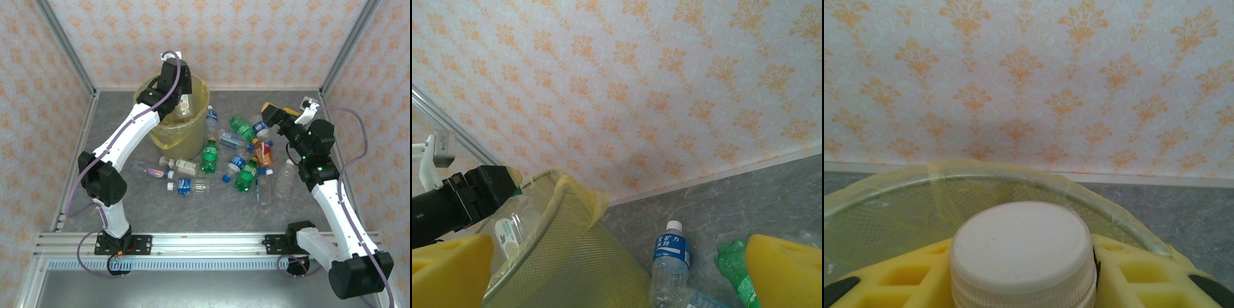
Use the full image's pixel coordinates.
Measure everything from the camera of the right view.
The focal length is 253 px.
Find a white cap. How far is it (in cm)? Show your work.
Pixel: (1022, 253)
Opposite edges: (950, 254), (1093, 254)
Apparent span = 1093 - 950 = 143 px
Physical span ~ 4.0 cm
Depth = focal length * physical span / apparent span = 253 * 4.0 / 143 = 7.1 cm
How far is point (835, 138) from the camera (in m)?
0.459
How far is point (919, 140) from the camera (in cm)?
46.4
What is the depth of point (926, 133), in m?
0.450
